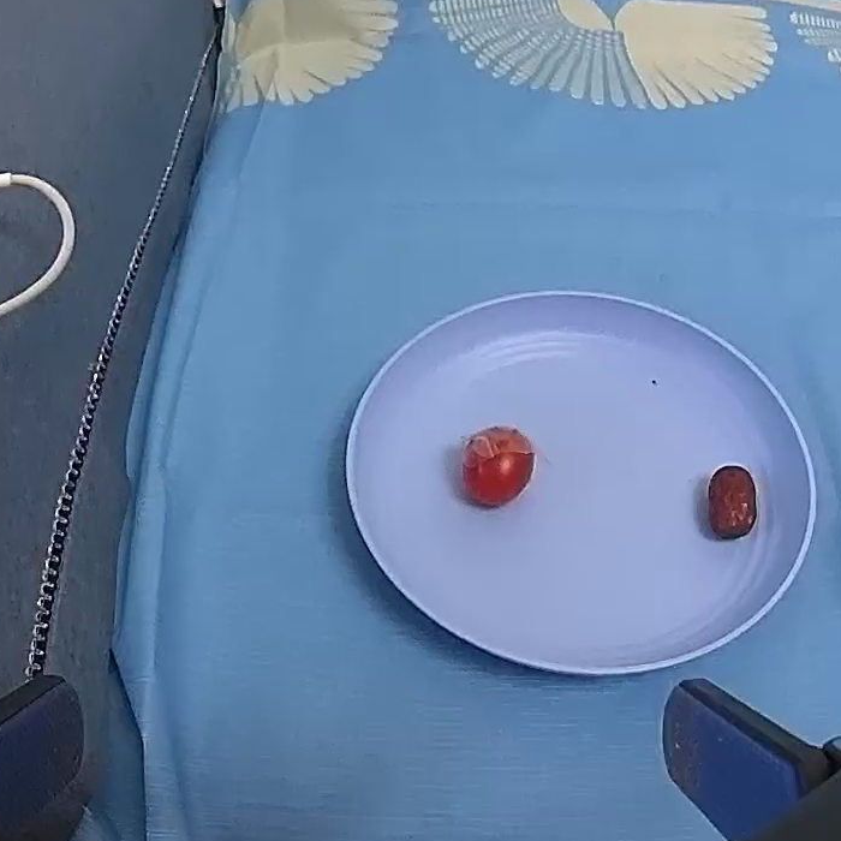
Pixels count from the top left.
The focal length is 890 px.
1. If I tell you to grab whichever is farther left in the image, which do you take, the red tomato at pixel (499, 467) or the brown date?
the red tomato
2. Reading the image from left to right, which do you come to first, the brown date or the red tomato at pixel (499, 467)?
the red tomato
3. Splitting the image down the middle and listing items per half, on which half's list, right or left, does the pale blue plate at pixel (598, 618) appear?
right
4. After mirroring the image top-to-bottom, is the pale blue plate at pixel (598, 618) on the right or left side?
right
